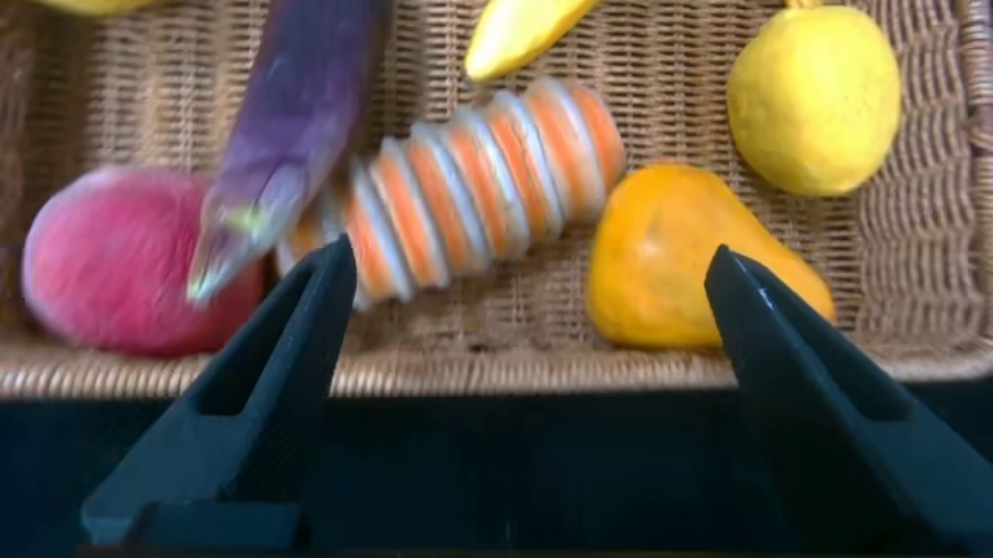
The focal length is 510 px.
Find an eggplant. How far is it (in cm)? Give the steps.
Pixel: (295, 124)
Edge pixels: (233, 131), (334, 165)
Size in pixels = sqrt((334 - 233)^2 + (165 - 131)^2) = 107 px
Actual size: about 3.1 cm
Depth = focal length * actual size / size in pixels = 510 * 3.1 / 107 = 14.8 cm
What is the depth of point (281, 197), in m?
0.147
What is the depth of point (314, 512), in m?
0.214
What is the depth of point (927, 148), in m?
0.228
